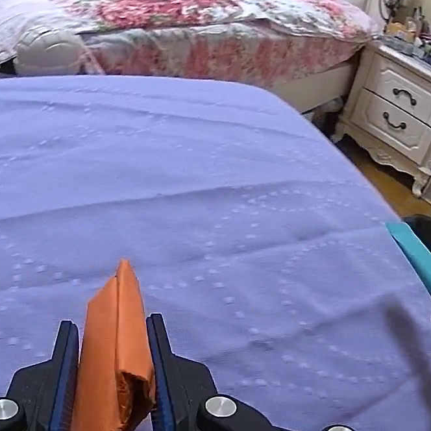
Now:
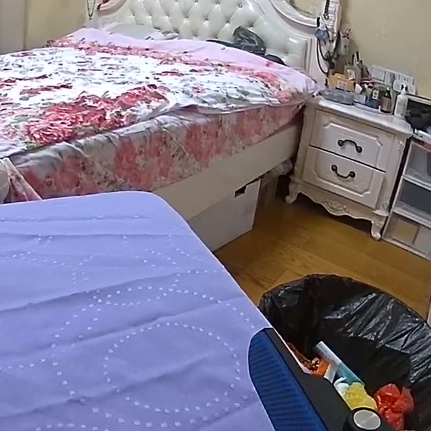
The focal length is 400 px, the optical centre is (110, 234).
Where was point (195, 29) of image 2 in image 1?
out of view
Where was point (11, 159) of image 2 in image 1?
[81, 37]
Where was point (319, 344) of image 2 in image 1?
hidden
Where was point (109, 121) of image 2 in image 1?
[186, 16]
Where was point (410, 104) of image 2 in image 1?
out of view
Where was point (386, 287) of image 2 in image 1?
hidden
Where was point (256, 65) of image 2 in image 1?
out of view
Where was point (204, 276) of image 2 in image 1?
[359, 190]
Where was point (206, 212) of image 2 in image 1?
hidden
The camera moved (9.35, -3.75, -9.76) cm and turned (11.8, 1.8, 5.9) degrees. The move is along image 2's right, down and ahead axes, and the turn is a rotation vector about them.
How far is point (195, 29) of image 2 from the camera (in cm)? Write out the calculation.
Same point in image 1: out of view, so can't triangulate
Depth by eye ≈ 220.8 cm
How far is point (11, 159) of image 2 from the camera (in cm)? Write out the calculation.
Same point in image 1: (81, 37)
Lens distortion: too large to triangulate
Depth by eye ≈ 70.3 cm
